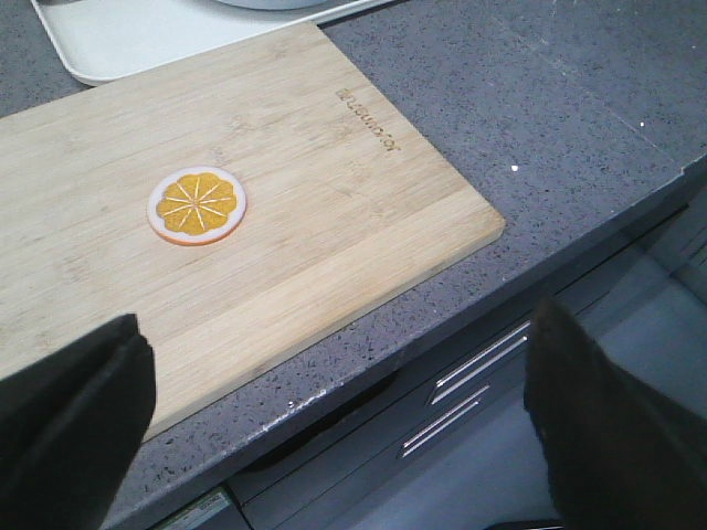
Looking at the spot at pixel (304, 402) and the spot at pixel (187, 117), what sits nearer the lens is the spot at pixel (304, 402).
The range from the camera to the spot at pixel (114, 508) is 25.1 centimetres.
The spot at pixel (187, 117) and the spot at pixel (56, 331) are 16.5 centimetres apart.
By my estimate, the spot at pixel (414, 139) is 37.3 centimetres from the camera.
